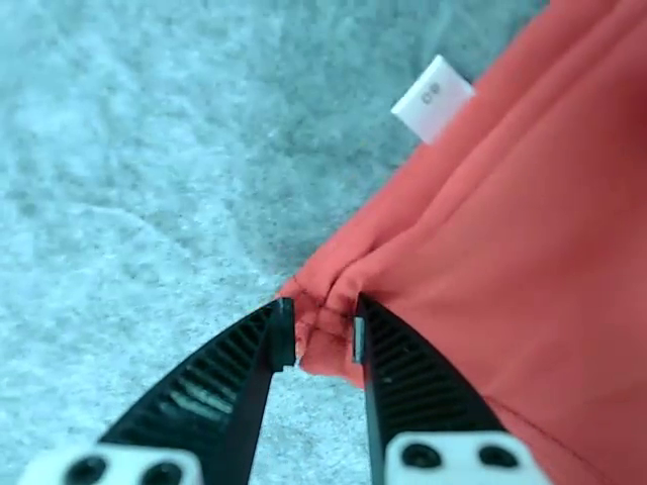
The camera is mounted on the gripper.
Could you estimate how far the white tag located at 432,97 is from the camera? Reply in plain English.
The camera sees the white tag located at 432,97 at a depth of 10.8 centimetres.
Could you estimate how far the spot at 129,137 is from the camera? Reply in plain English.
The camera sees the spot at 129,137 at a depth of 11.2 centimetres.
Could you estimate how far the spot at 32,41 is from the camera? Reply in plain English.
The camera sees the spot at 32,41 at a depth of 10.2 centimetres.
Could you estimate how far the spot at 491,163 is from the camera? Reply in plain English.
The camera sees the spot at 491,163 at a depth of 11.0 centimetres.
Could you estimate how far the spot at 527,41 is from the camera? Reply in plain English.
The camera sees the spot at 527,41 at a depth of 10.2 centimetres.
